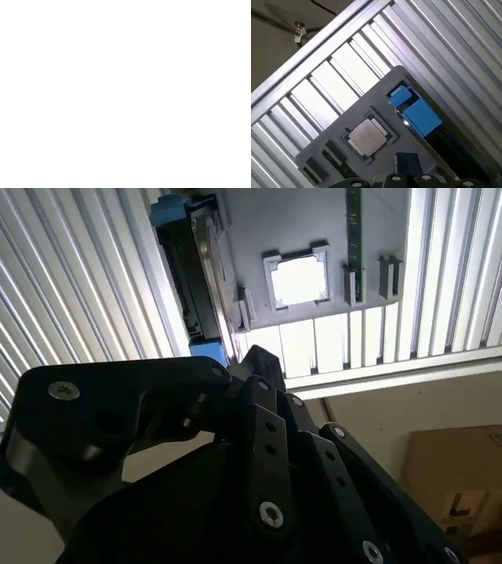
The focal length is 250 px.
Measured in 3D, the distance from the disk seen at x=416, y=116 to the point at x=451, y=24 is 20.3 centimeters.
The vector from the point at x=419, y=133 to the point at x=361, y=131 has a length of 15.0 centimeters.
The disk seen at x=416, y=116 sits 19.2 centimeters from the camera.
Depth-wise, of the point at x=419, y=133 and the point at x=432, y=167, the nearer is the point at x=419, y=133.
Looking through the camera, the point at x=451, y=24 is about 34.1 centimeters away.
Measured from the camera, the point at x=362, y=20 is 34.5 centimeters away.
The Euclidean distance from the point at x=412, y=138 to the point at x=363, y=83 measures 10.3 centimeters.
